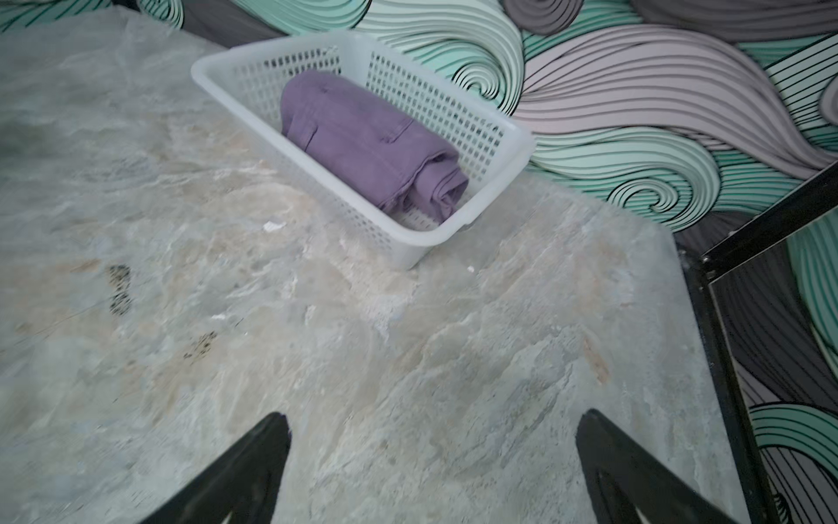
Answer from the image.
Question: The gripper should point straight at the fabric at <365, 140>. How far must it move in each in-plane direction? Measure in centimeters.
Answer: The planar move that aligns the end effector with the fabric at <365, 140> is 7 cm to the left and 5 cm up.

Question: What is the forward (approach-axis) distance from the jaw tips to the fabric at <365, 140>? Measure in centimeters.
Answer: The fabric at <365, 140> lies ahead of the gripper tips, along the gripper axis, by 30 cm.

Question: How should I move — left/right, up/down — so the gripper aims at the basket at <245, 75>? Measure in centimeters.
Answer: To face the basket head-on, the hand should translate 23 cm to the left and 12 cm up.

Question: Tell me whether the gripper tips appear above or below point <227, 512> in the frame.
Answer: In the frame, the gripper tips are above point <227, 512>.

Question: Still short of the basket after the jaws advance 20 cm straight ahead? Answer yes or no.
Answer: Yes.

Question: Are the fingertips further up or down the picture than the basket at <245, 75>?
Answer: In the picture, the fingertips appear further down.

